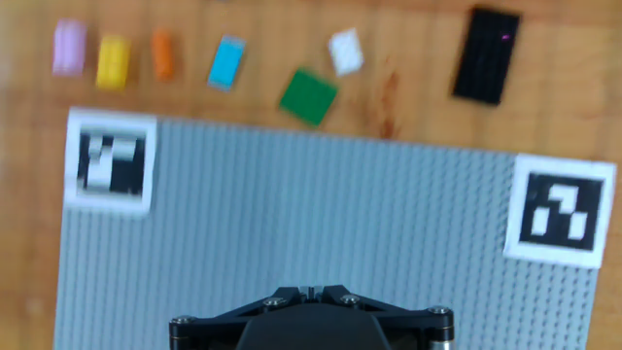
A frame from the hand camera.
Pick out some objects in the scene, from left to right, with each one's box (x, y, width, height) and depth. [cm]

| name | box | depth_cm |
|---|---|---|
| pink lego brick | [52, 19, 34, 57] | 31.0 |
| gray lego baseplate | [54, 120, 544, 230] | 31.5 |
| black and white marker | [64, 108, 92, 107] | 32.0 |
| white lego brick | [86, 149, 27, 39] | 32.2 |
| yellow lego brick | [96, 36, 34, 54] | 30.8 |
| white lego brick | [112, 139, 24, 21] | 31.9 |
| orange lego brick | [152, 29, 22, 53] | 30.6 |
| blue lego brick | [208, 36, 37, 55] | 30.8 |
| green lego brick | [280, 68, 58, 58] | 30.5 |
| white lego brick | [328, 28, 35, 49] | 29.6 |
| black lego brick | [453, 6, 67, 99] | 29.1 |
| black and white marker | [503, 155, 113, 113] | 29.6 |

